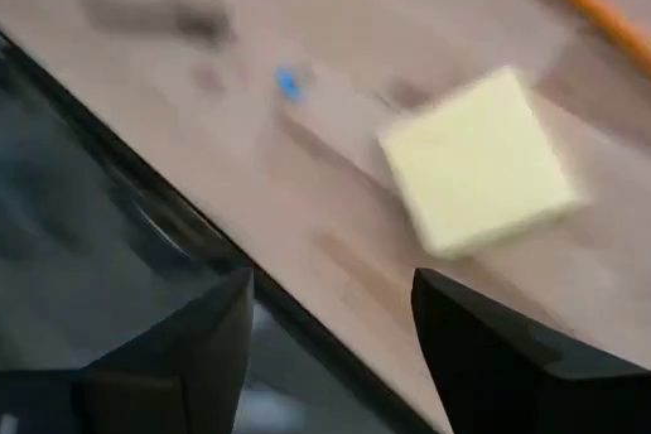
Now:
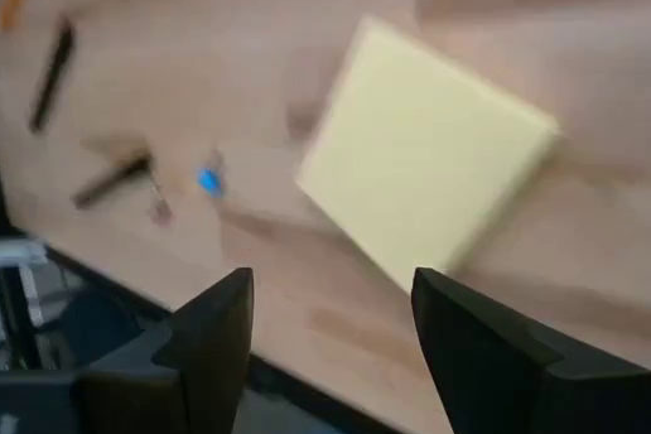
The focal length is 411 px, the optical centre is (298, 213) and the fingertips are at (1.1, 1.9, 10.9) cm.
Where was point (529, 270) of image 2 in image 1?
[517, 274]
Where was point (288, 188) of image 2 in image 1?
[363, 131]
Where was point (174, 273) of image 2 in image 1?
[182, 141]
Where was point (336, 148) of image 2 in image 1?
[426, 135]
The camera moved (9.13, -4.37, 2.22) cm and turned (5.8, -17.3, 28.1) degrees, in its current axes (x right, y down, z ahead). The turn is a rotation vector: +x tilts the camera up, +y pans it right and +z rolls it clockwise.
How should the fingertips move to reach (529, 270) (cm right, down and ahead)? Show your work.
Same point in image 1: (517, 274)
Lens distortion: small
With the camera's turn undone = (517, 274) rotated by (-5.8, 17.3, -28.1) degrees = (728, 160)
Shift in x = 728 - 529 = 199 px
Pixels from centre = 728 - 298 = 430 px
Depth = (focal length × move right - pixels from centre × move ahead) / shift = (411 × 9.13 - 430 × 2.22) / 199 = (3752.43 - 954.6) / 199 = 2797.83 / 199 = 14.1 cm
Right of the camera = (x - centre x) × depth / focal length = (529 - 298) × 14.1 / 411 = 7.9 cm
Down from the camera = (y - centre y) × depth / focal length = (270 - 213) × 14.1 / 411 = 2.0 cm
From the fingertips = (right, down, depth) - fingertips = (7.9, 2.0, 14.1) - (1.1, 1.9, 10.9) = (6.8, 0.1, 3.2) cm
Between the fingers? no
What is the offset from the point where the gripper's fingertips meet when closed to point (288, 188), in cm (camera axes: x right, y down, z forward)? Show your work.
Same point in image 1: (363, 131)
Lens distortion: small
With the camera's turn undone = (363, 131) rotated by (-5.8, 17.3, -28.1) degrees = (452, 114)
Shift in x = 452 - 288 = 164 px
Pixels from centre = 452 - 298 = 154 px
Depth = (focal length × move right - pixels from centre × move ahead) / shift = (411 × 9.13 - 154 × 2.22) / 164 = (3752.43 - 341.88) / 164 = 3410.55 / 164 = 20.8 cm
Right of the camera = (x - centre x) × depth / focal length = (288 - 298) × 20.8 / 411 = -0.5 cm
Down from the camera = (y - centre y) × depth / focal length = (188 - 213) × 20.8 / 411 = -1.3 cm
From the fingertips = (right, down, depth) - fingertips = (-0.5, -1.3, 20.8) - (1.1, 1.9, 10.9) = (-1.6, -3.2, 9.9) cm
Between the fingers? no
